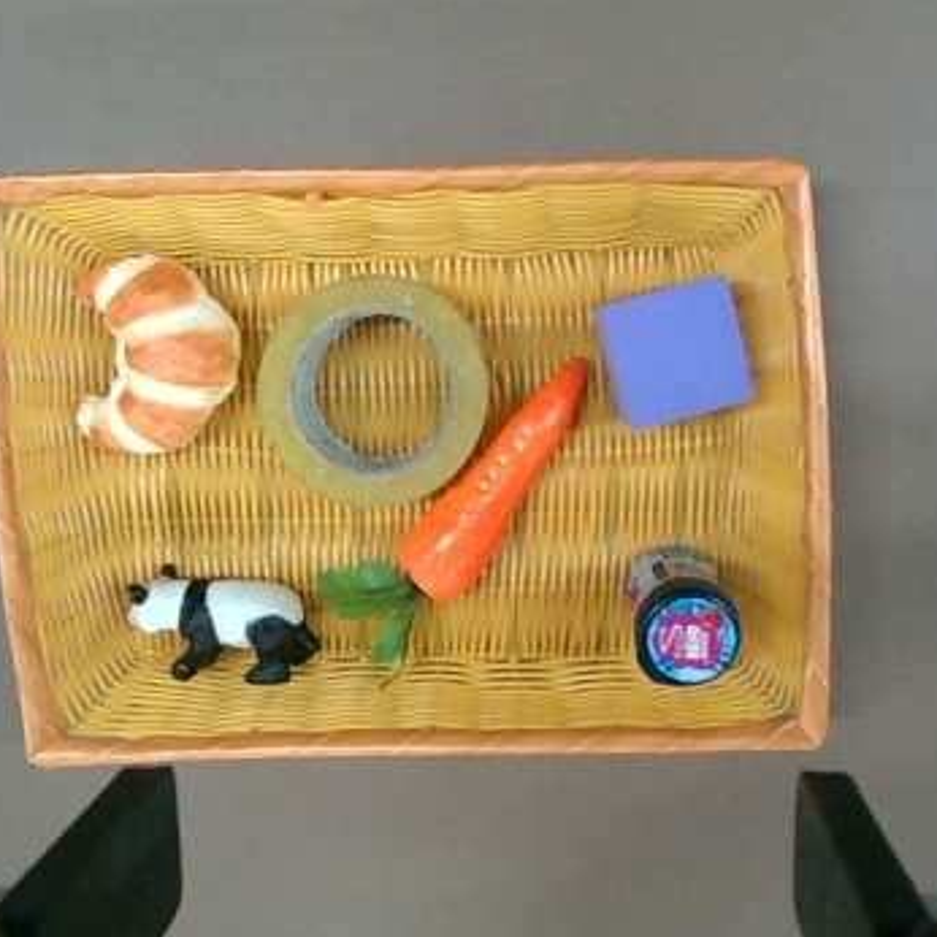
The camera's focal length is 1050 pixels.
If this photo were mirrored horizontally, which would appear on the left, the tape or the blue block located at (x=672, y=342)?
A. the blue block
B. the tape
A. the blue block
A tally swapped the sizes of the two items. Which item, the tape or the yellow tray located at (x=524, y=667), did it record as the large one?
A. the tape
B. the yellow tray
A. the tape
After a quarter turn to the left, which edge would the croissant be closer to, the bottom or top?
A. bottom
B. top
A. bottom
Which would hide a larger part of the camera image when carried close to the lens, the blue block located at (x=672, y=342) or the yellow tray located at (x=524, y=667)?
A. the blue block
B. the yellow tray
B. the yellow tray
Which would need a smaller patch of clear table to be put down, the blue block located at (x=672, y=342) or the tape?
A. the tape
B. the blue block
B. the blue block
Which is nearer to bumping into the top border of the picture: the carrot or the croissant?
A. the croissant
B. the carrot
A. the croissant
